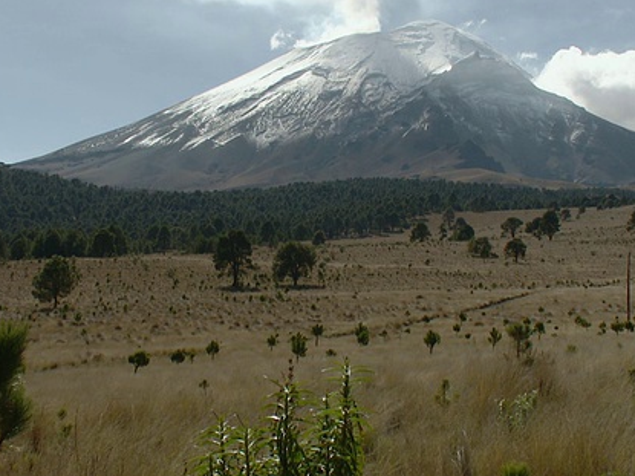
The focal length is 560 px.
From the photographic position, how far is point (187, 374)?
16.9 meters

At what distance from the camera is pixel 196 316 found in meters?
56.3

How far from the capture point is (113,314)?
5588 cm

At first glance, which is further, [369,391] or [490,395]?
[369,391]

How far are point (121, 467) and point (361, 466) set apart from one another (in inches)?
73.2

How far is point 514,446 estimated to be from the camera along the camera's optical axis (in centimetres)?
337

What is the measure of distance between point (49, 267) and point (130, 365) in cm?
3598

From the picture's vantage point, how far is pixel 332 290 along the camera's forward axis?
7503 cm

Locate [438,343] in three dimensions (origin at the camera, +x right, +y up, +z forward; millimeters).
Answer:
(6386, -5578, 29349)

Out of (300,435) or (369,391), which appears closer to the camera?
(300,435)

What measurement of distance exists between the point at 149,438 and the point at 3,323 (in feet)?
6.20

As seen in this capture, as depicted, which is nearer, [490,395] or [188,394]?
[490,395]

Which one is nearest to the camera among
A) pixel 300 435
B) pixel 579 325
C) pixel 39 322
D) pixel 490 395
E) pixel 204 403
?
pixel 300 435

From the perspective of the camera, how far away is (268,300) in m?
64.4

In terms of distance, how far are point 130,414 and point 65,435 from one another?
3.35 ft

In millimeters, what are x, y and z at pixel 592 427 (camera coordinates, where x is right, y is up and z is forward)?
(1794, -1238, 3570)

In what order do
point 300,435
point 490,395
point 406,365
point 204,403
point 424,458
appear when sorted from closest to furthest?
point 300,435 < point 424,458 < point 490,395 < point 204,403 < point 406,365

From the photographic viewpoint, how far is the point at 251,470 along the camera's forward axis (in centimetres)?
220

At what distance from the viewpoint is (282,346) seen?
35905mm

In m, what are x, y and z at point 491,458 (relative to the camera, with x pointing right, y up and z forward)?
(1.03, -1.31, 3.28)

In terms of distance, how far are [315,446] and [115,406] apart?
521 cm

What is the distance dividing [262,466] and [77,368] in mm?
29123

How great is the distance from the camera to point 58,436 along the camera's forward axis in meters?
5.51
